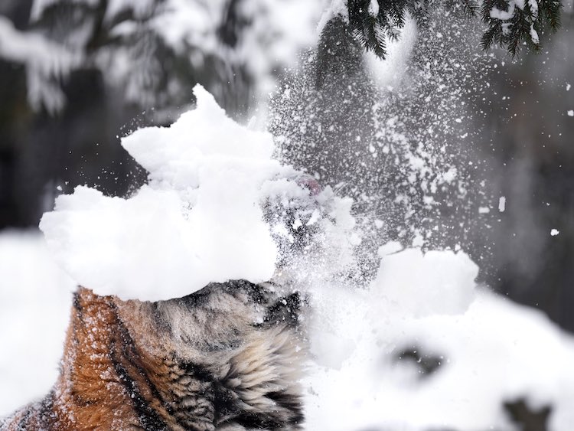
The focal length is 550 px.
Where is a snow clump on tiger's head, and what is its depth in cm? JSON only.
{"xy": [197, 214], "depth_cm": 81.2}
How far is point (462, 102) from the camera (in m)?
0.93
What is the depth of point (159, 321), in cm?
76.1
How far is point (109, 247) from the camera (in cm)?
79.7
